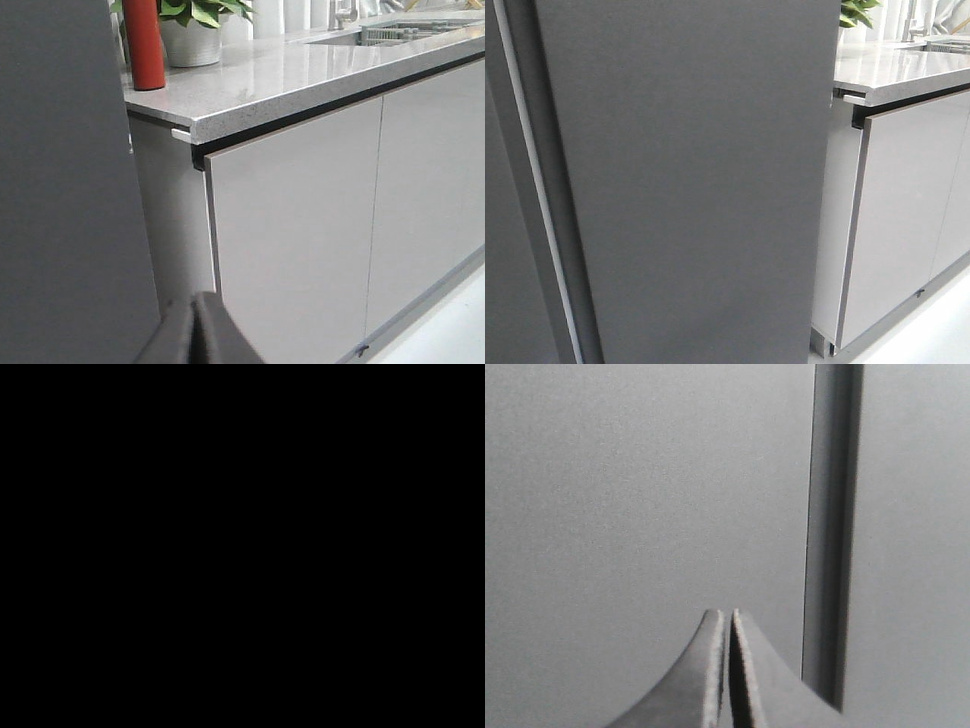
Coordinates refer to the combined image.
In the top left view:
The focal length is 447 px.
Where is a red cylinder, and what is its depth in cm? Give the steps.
Location: (141, 37)
Endpoints: (127, 41), (161, 36)
Apparent size = √((161 − 127)² + (41 − 36)²) = 34 px
Physical size ≈ 6.5 cm
Depth = focal length × physical size ÷ apparent size = 447 × 6.5 ÷ 34 = 85.5 cm
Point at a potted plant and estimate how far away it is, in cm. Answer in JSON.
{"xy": [192, 17], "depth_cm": 103.5}
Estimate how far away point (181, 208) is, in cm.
80.4
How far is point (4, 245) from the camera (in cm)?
49.0
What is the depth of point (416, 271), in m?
1.340
